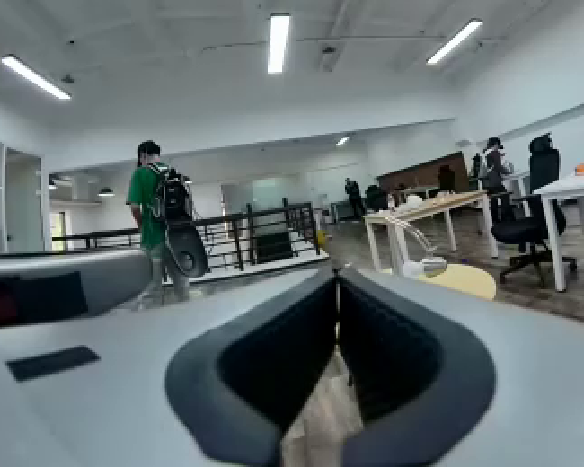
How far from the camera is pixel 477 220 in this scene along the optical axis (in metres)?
4.41

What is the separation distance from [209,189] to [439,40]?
5988 mm

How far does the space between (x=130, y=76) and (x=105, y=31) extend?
117.3 cm

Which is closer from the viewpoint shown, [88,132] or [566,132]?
[566,132]

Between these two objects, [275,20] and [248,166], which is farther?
[248,166]

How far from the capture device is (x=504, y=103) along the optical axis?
11.768 ft

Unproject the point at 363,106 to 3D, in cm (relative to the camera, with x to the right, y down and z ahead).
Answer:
(133.3, -232.4, 455.1)

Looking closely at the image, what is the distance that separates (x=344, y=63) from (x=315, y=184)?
303.0 cm

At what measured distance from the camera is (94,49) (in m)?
3.23

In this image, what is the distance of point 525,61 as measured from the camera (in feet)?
9.22

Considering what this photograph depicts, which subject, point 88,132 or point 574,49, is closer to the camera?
point 574,49

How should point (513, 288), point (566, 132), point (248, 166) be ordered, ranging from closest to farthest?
point (513, 288), point (566, 132), point (248, 166)

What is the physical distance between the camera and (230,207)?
667.9cm

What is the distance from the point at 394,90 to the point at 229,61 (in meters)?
3.26

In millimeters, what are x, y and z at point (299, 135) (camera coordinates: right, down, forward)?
(99, -1679, 4519)

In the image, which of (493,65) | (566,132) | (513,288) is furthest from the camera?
(493,65)

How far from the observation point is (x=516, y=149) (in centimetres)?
376.5

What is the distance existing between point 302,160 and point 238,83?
2.72 meters

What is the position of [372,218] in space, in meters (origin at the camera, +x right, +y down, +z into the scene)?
(0.863, -0.139, 2.883)

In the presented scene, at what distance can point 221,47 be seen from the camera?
273.8 centimetres

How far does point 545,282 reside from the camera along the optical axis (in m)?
1.73

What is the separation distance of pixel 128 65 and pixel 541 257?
6.21 meters

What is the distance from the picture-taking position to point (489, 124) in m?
4.08
